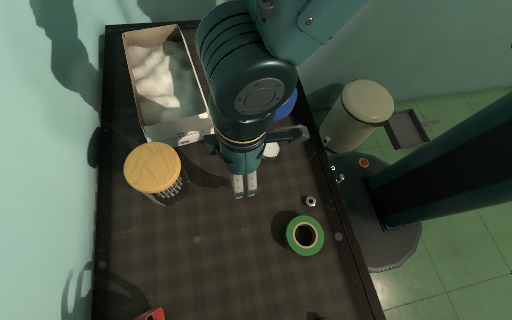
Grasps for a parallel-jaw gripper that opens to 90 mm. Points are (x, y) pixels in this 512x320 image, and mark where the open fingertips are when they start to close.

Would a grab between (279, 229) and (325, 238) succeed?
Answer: Yes

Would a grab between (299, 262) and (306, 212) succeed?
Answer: Yes

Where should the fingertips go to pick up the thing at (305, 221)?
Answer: [[293, 212], [313, 262]]

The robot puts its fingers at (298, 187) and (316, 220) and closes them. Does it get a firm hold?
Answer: No

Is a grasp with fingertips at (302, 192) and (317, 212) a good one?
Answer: Yes

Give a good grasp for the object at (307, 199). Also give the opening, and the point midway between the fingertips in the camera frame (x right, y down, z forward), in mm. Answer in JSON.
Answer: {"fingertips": [[302, 193], [317, 211]], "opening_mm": 41, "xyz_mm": [97, 75, 418]}

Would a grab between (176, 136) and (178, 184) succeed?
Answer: No

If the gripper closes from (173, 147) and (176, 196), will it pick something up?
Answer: Yes

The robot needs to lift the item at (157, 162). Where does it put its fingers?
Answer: [[131, 192], [183, 155]]

